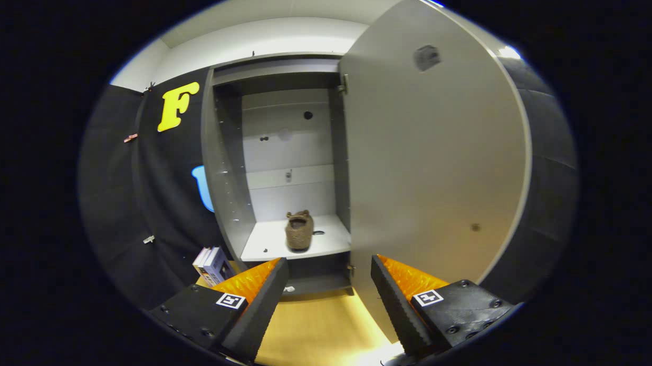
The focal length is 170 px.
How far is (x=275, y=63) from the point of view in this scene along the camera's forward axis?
13.52 inches

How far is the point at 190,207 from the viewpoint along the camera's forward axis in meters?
0.65

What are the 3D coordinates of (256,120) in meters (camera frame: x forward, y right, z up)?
(0.588, -0.269, 0.275)

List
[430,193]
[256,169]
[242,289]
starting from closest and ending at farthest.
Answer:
[242,289] < [430,193] < [256,169]

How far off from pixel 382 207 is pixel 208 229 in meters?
0.83

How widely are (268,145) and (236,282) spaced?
1.984 ft

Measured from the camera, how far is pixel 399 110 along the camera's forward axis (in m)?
0.20

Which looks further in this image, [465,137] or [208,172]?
[208,172]

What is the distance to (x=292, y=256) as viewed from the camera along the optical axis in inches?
16.81

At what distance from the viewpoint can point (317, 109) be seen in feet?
2.04

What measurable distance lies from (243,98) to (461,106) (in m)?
0.70

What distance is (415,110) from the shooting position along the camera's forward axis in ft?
0.57

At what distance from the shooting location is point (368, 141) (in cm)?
30.2

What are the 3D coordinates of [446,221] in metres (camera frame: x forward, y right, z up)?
(0.153, 0.132, -0.048)

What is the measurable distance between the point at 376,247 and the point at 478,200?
24.5 cm

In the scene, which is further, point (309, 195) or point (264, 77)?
point (309, 195)

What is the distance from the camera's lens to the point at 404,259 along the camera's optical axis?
22.9 centimetres

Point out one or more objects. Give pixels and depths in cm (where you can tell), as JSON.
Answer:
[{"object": "brown fuzzy shoe", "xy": [298, 230], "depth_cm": 44.2}, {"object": "wooden floor", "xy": [320, 328]}, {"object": "black booth wall", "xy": [141, 201]}, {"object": "grey shoe cabinet", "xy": [223, 201], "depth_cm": 38.4}]
